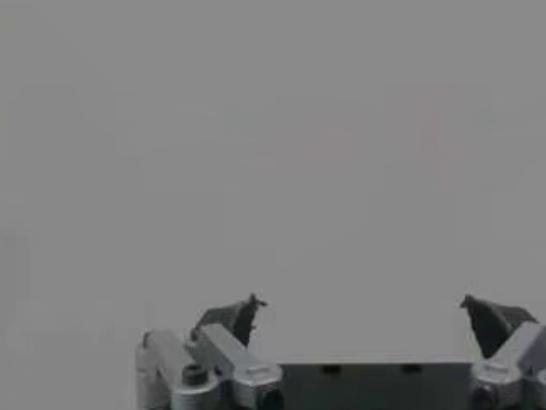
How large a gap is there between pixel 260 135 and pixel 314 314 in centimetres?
13.2

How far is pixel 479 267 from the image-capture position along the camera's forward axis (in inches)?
15.14

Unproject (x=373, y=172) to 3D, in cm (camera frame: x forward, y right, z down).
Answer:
(38.7, 7.1, -2.3)

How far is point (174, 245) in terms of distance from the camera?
0.405m

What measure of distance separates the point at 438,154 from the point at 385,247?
0.076 meters

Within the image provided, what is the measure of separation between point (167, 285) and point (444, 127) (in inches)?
8.91

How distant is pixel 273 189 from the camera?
15.56 inches

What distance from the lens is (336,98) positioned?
0.386 metres

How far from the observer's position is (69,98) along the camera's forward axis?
0.405 metres

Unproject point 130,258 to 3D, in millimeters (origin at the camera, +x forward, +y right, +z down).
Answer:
(409, -100, 38)

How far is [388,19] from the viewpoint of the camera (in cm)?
37.8

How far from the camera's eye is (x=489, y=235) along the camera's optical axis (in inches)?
15.05

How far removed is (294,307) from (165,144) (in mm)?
147

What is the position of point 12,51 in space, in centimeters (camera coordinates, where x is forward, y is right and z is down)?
(40.6, -18.2, -10.8)

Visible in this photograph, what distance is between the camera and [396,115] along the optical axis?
0.382 meters

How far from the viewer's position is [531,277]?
0.381 meters

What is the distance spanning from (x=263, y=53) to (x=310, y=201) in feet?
0.358

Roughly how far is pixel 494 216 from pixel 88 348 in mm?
305
